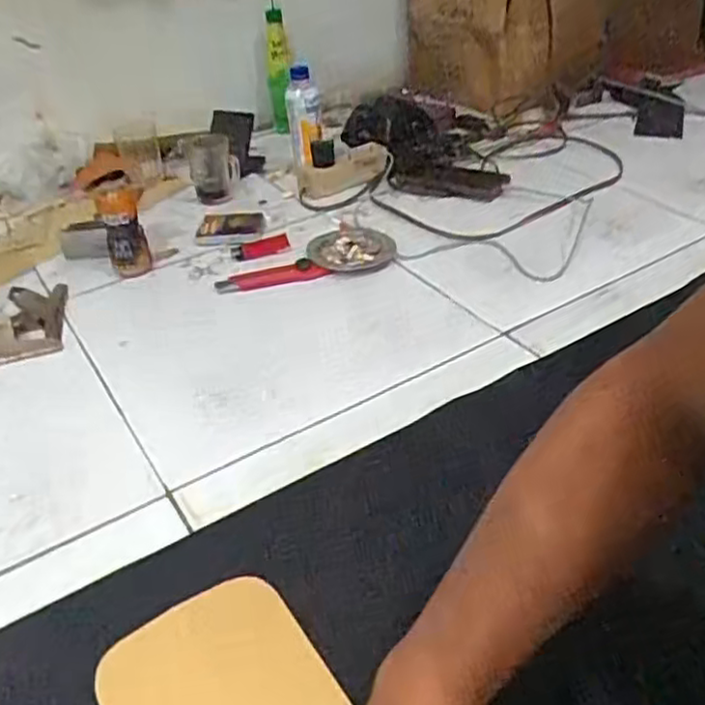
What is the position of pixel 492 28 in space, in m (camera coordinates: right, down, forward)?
(0.239, -0.554, 1.206)

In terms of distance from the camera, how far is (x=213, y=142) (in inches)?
43.01

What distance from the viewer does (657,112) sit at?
127.3cm

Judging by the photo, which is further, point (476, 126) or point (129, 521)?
point (476, 126)

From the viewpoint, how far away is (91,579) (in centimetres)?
56.4

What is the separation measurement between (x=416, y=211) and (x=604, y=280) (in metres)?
0.311

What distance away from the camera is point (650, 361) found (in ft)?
1.250

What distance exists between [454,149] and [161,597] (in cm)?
86.6

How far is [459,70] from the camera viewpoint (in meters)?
1.410

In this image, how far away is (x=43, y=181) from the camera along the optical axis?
4.083ft

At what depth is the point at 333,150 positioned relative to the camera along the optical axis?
3.617 ft

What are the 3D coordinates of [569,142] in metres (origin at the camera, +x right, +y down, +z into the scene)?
(0.376, -0.364, 1.223)

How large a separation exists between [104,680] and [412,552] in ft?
0.822

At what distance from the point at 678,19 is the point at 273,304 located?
3.733ft

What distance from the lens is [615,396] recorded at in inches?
15.02

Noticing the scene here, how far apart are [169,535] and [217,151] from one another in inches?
26.55

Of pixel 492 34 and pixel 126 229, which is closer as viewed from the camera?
pixel 126 229

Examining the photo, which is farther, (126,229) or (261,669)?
(126,229)

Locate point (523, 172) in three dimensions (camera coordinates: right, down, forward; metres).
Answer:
(0.276, -0.290, 1.135)

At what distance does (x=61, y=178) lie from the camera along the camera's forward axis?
1.229m

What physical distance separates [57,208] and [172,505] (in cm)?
80.3

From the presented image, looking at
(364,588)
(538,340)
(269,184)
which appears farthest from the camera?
(269,184)

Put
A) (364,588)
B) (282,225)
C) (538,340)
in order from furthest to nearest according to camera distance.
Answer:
1. (282,225)
2. (538,340)
3. (364,588)
